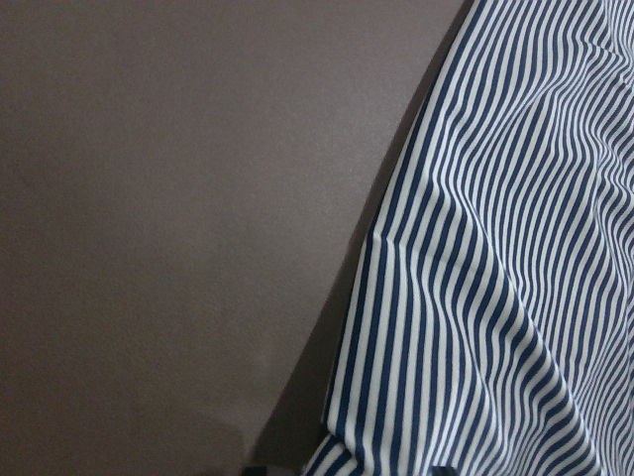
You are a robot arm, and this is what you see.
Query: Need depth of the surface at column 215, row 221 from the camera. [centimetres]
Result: 15.7
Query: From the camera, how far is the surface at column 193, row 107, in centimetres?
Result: 15.6
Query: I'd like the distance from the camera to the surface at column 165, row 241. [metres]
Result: 0.148
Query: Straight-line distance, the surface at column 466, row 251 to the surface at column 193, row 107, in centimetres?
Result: 12.0
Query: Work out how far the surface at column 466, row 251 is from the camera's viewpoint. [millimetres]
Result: 192
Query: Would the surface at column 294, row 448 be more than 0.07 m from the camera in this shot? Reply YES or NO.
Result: YES
